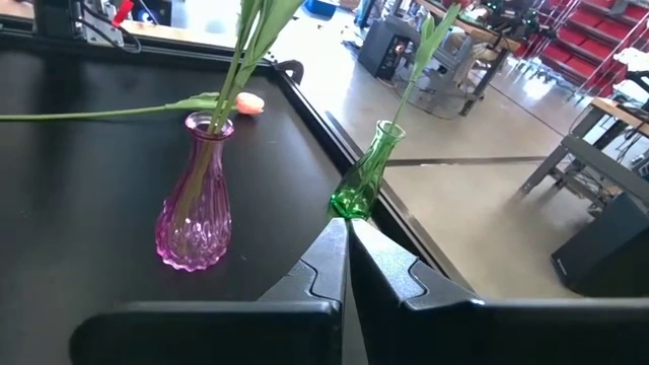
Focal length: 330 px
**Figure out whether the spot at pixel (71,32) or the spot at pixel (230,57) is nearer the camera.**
Of the spot at pixel (230,57) and the spot at pixel (71,32), the one in front from the camera's view is the spot at pixel (71,32).

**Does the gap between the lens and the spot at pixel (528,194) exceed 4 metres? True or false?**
False.

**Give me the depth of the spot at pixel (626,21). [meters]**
The spot at pixel (626,21) lies at roughly 4.857 metres from the camera.

